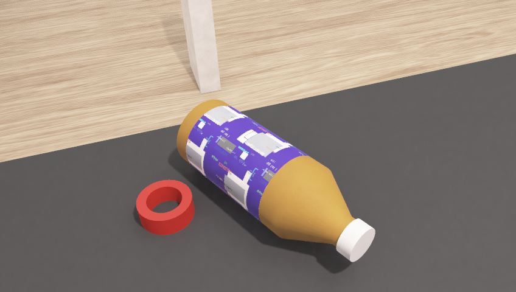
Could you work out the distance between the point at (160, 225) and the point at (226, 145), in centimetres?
8.9
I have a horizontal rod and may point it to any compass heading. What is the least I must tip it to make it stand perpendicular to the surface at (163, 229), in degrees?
0
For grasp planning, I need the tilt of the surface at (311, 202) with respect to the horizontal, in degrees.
39
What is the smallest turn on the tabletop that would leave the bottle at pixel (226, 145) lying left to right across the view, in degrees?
48
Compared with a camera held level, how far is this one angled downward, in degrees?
41
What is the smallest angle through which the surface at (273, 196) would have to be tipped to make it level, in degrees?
52
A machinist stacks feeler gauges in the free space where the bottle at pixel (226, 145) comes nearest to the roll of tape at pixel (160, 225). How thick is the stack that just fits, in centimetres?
1.8
